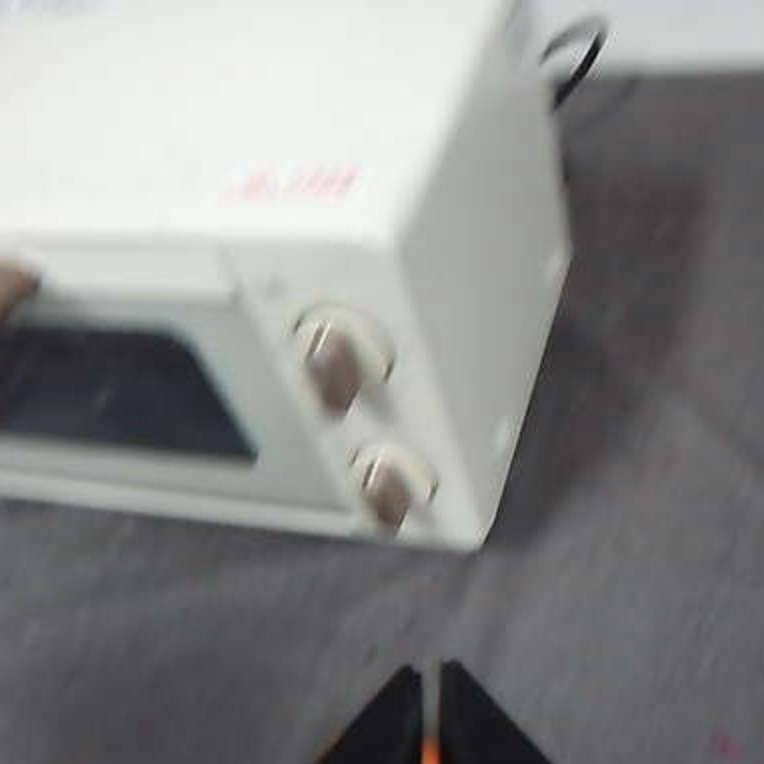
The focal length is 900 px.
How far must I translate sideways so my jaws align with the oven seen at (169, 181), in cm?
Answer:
left 9.0 cm
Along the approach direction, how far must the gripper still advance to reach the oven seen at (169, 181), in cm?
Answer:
roughly 22.7 cm
